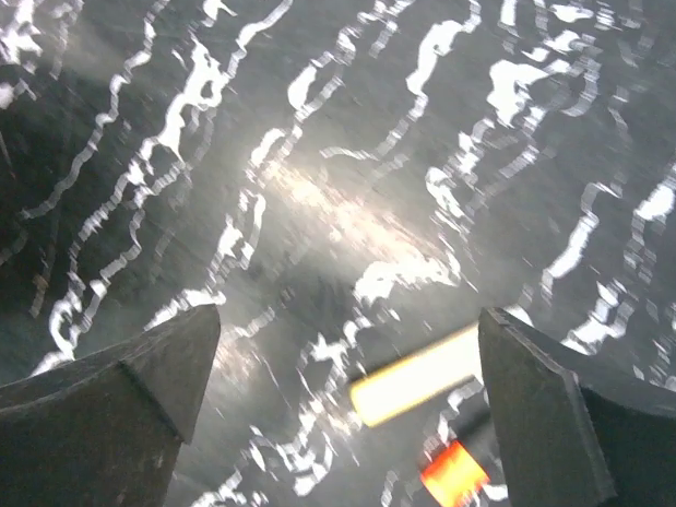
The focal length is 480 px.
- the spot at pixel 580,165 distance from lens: 296 mm
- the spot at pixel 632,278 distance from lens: 298 mm
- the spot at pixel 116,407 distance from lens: 92 mm
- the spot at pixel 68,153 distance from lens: 283 mm
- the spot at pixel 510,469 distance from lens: 115 mm
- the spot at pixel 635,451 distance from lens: 60 mm
